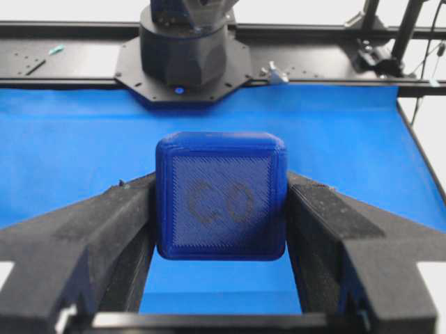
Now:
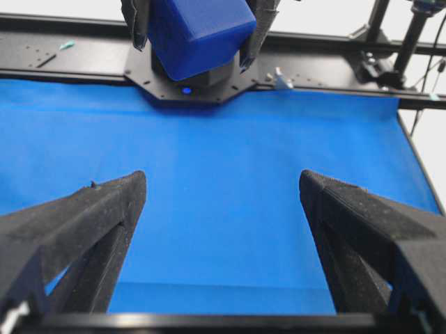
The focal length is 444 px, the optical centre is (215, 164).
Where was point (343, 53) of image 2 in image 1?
[339, 42]
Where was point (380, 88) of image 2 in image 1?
[378, 76]
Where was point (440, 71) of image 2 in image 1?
[439, 55]
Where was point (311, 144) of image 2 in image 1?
[309, 139]
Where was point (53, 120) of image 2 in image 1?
[44, 128]
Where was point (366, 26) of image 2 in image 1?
[361, 13]
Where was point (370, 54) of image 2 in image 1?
[366, 42]
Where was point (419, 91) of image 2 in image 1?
[418, 78]
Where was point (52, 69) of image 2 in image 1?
[42, 76]
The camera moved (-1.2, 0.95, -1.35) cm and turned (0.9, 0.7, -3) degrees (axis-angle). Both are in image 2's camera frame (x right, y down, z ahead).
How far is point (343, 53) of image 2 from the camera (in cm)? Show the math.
Match in image 1: (339, 42)
Lens distortion: small
Corrected for the turn = (339, 42) rotated by (-0.9, -0.7, 3) degrees = (339, 56)
Parallax in x = 339 - 343 = -4 px, too small to triangulate
Depth ≈ 79.5 cm
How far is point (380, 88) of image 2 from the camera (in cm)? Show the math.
Match in image 1: (378, 76)
Lens distortion: small
Corrected for the turn = (378, 76) rotated by (-0.9, -0.7, 3) degrees = (376, 92)
Parallax in x = 376 - 380 = -4 px, too small to triangulate
Depth ≈ 72.5 cm
